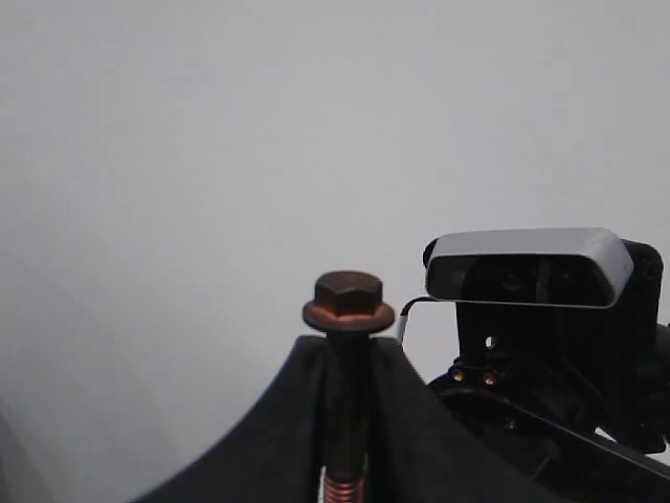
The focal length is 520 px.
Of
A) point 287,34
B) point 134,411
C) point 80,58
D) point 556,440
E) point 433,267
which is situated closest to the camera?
point 556,440

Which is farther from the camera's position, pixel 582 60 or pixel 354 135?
pixel 354 135

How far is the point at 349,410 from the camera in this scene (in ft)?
0.364

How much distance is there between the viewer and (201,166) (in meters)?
0.822

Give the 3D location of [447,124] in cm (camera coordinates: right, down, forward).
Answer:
(14.7, -13.8, 68.1)

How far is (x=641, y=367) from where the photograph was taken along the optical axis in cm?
21.7

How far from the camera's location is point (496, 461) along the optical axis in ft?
0.232

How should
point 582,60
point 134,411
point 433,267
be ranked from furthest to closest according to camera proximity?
point 134,411 > point 582,60 > point 433,267

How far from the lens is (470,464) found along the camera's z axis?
6.8 centimetres

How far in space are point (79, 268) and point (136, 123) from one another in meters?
0.311

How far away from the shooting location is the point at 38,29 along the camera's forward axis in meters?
0.852

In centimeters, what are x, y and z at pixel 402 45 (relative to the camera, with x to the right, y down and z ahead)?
(8.7, -23.9, 67.7)

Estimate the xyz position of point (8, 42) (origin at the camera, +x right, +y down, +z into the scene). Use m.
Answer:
(-0.551, -0.314, 0.879)

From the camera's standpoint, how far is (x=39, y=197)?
0.949 metres

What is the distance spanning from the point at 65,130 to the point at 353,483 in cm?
92.9

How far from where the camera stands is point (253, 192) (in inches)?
31.62

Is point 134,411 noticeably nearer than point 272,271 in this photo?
No

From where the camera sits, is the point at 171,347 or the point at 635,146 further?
the point at 171,347

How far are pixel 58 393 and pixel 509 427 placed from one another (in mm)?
1087

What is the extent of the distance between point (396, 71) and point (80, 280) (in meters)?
0.689

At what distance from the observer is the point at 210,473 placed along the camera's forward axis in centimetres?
6.6

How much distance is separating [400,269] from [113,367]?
1.960 feet

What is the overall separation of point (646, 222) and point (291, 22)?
1.725 ft
